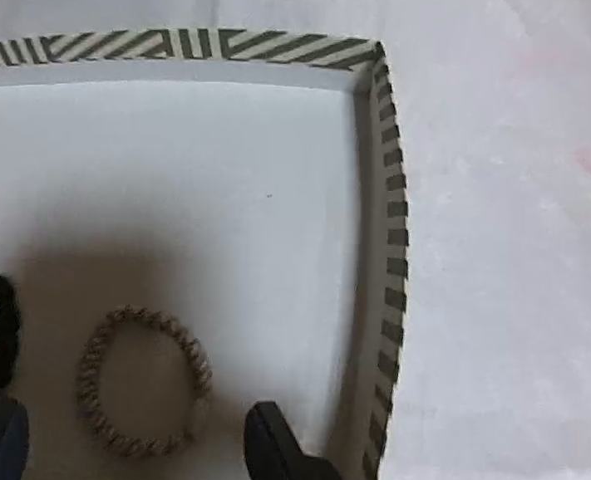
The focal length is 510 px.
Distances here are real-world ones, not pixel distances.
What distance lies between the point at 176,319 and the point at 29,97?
0.171m

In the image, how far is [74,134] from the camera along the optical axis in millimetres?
247

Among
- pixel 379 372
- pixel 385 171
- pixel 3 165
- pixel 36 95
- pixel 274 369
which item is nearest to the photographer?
pixel 379 372

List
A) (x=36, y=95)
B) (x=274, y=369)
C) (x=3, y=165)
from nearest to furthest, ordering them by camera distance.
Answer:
1. (x=274, y=369)
2. (x=3, y=165)
3. (x=36, y=95)

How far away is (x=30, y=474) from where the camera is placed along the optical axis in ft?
0.530

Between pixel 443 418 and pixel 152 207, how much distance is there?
0.155 m

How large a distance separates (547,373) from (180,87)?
0.228 metres

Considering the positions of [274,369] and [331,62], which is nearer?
[274,369]

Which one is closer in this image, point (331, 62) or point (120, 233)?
point (120, 233)

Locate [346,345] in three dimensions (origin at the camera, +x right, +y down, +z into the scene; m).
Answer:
(0.021, 0.040, 0.196)

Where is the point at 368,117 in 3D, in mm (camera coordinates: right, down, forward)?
(39, -60, 250)

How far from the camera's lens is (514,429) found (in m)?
0.185

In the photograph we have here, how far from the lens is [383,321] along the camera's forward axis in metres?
0.180

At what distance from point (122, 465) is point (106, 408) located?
0.024m

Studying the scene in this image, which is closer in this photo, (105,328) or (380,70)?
(105,328)

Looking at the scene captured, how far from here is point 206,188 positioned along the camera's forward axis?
230 millimetres

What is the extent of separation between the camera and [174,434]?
0.174 meters

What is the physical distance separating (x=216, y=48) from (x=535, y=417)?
225 millimetres

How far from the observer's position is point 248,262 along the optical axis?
21.3cm

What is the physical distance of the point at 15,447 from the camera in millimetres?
88

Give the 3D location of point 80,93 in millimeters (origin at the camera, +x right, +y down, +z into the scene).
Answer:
(-117, -86, 262)

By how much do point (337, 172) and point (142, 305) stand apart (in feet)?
0.353

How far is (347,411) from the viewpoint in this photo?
0.595 ft
